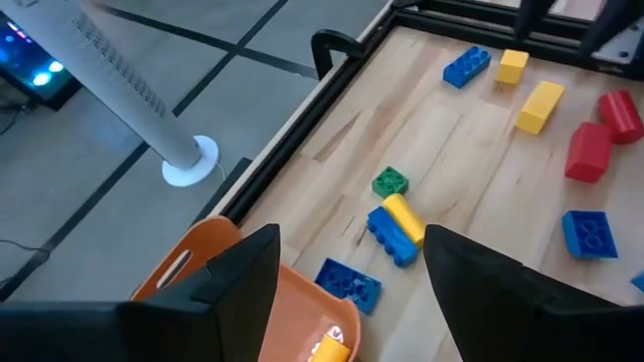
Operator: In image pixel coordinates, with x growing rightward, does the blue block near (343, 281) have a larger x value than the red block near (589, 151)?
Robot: No
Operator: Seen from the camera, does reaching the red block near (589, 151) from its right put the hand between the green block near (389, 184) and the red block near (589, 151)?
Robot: No
